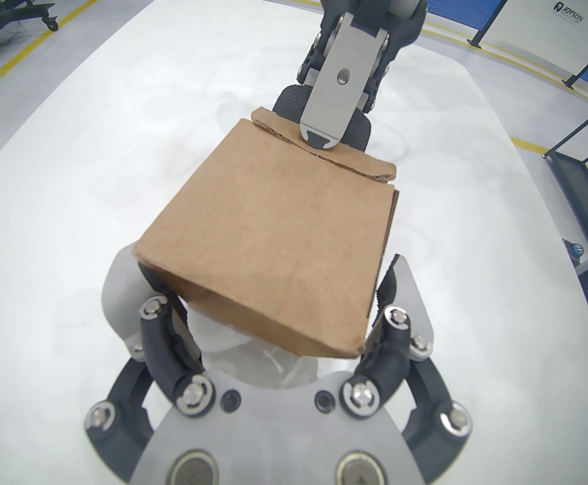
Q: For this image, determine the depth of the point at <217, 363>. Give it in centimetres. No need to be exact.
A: 12 centimetres
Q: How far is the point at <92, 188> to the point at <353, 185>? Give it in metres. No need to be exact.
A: 0.19 metres
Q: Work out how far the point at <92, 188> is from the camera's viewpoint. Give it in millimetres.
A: 162 millimetres
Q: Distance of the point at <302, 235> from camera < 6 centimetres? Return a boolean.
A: False
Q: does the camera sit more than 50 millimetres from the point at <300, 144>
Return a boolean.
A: True
